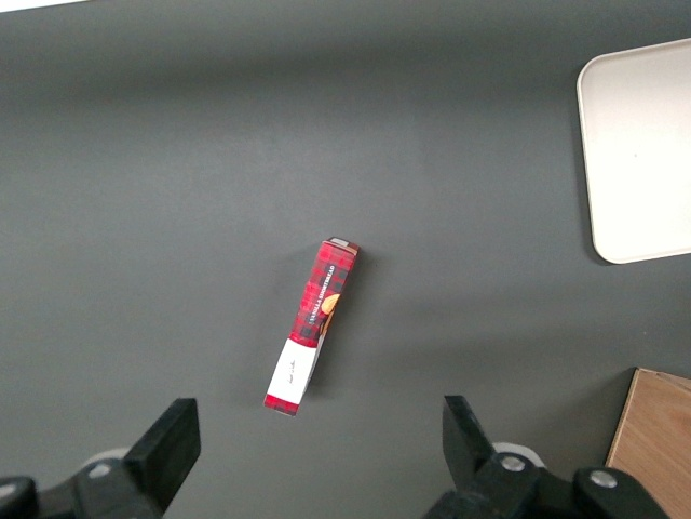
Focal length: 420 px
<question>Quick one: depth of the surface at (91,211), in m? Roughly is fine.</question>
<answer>0.57</answer>
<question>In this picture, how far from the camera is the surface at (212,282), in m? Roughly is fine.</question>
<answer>0.57</answer>
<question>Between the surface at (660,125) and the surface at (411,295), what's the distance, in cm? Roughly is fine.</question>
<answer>38</answer>
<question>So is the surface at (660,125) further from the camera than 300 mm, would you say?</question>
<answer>Yep</answer>
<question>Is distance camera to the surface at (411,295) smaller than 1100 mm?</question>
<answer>Yep</answer>
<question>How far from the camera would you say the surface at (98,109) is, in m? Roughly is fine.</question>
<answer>0.55</answer>
